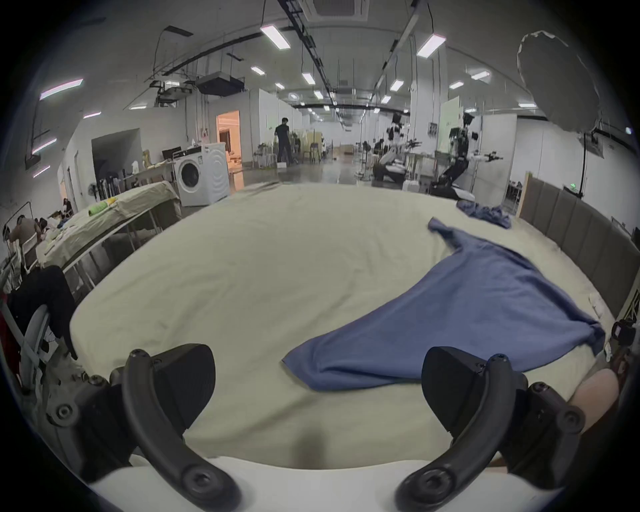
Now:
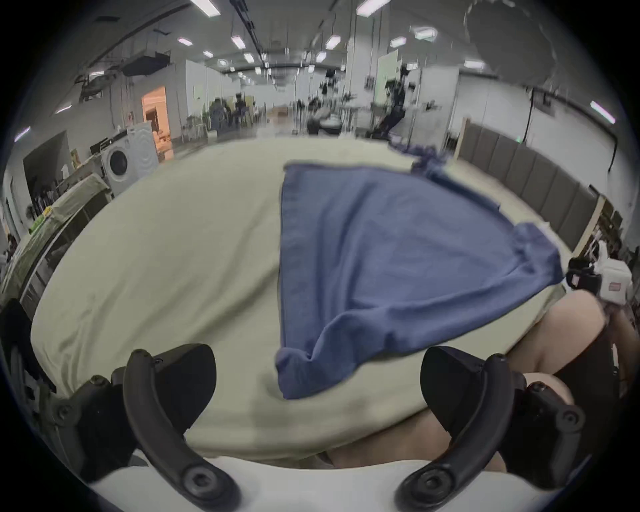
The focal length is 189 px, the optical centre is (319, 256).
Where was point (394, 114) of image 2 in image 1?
[458, 165]
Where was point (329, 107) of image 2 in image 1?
[395, 153]
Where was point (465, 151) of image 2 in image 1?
[526, 210]
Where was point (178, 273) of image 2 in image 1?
[263, 338]
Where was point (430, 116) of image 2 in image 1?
[492, 166]
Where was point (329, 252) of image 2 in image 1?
[409, 343]
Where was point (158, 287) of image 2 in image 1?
[240, 347]
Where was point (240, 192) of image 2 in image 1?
[322, 254]
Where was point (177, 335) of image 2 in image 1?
[261, 402]
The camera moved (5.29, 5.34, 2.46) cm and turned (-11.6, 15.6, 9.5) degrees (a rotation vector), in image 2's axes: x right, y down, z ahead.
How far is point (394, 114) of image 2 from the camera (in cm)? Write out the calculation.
Match in image 1: (458, 165)
Lens distortion: too large to triangulate
Depth ≈ 211.5 cm
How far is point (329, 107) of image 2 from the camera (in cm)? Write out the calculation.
Match in image 1: (395, 153)
Lens distortion: too large to triangulate
Depth ≈ 320.8 cm
